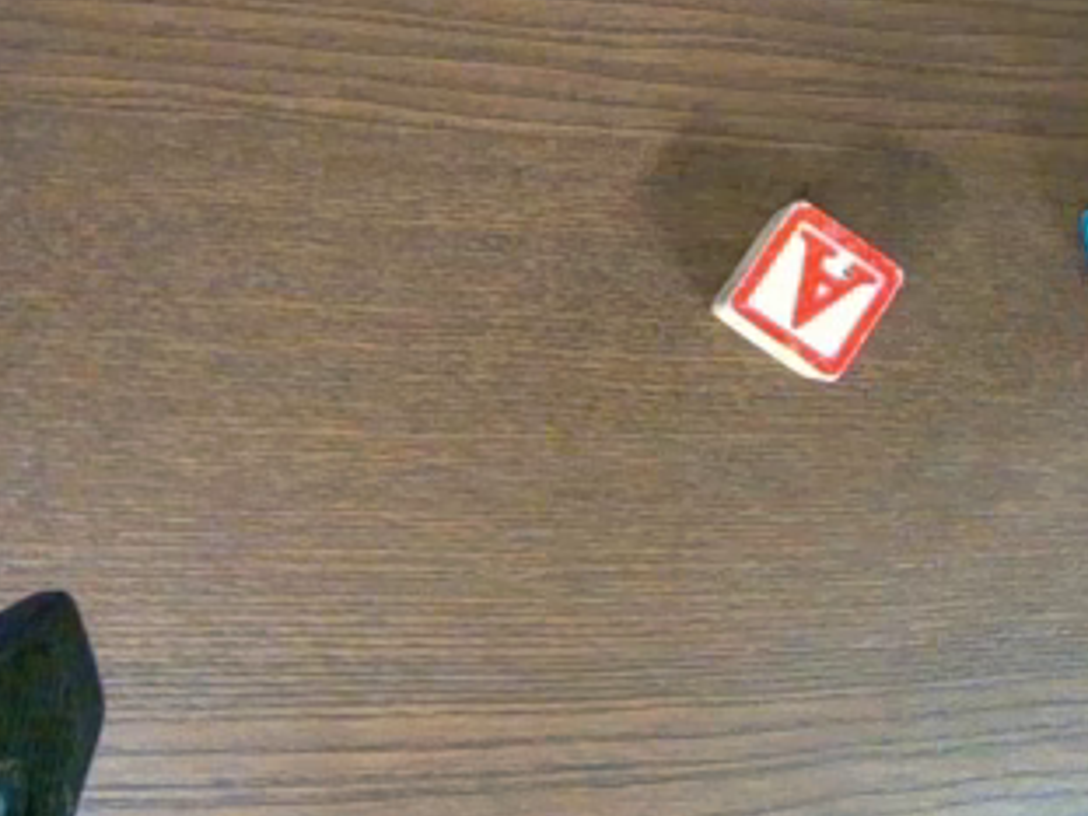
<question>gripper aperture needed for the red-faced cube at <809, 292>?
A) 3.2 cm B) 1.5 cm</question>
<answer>A) 3.2 cm</answer>
